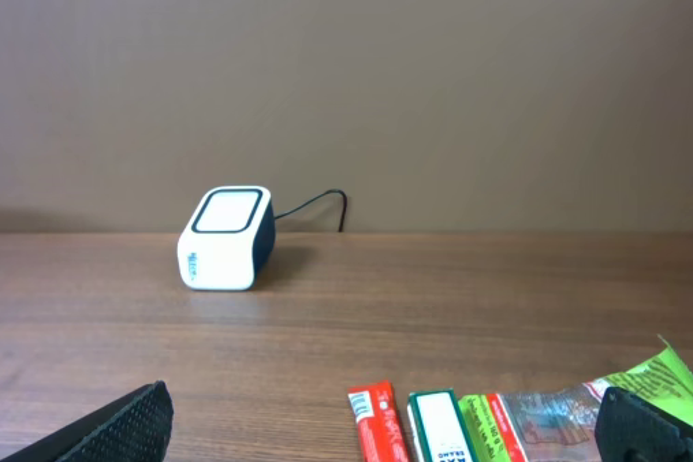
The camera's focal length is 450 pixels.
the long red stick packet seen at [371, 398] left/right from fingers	Left: 1.1 centimeters.
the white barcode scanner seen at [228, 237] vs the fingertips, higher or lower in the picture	Higher.
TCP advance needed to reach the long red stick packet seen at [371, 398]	18.8 centimeters.
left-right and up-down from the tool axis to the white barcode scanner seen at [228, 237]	Left: 17.5 centimeters, down: 12.6 centimeters.
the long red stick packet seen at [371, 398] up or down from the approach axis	Down.
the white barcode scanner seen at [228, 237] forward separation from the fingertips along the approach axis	38.0 centimeters.
